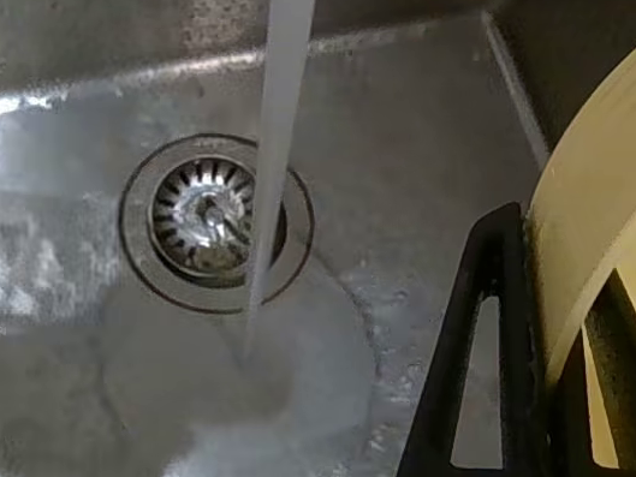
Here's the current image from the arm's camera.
(1) Is the spot at (255, 437) further back in the scene than the spot at (476, 17)? Reply YES or NO.
Solution: NO.
(2) What's the z-distance of the spot at (27, 264) from the camera? Tell me briefly.
Solution: About 48.4 cm from the camera.
(3) Depth of the spot at (385, 391) from the viewer? Tell me briefly.
Solution: It's roughly 48.9 cm from the lens.
(4) How far does the camera sit from the spot at (77, 266)? Tell me briefly.
Solution: Its depth is about 48.8 cm.
(5) Is the spot at (354, 412) in excess of 80 cm from the lens? Reply YES or NO.
Solution: NO.
(6) If I'm looking through this camera, how far away is the spot at (183, 465)? Tell me briefly.
Solution: 46.2 cm from the camera.
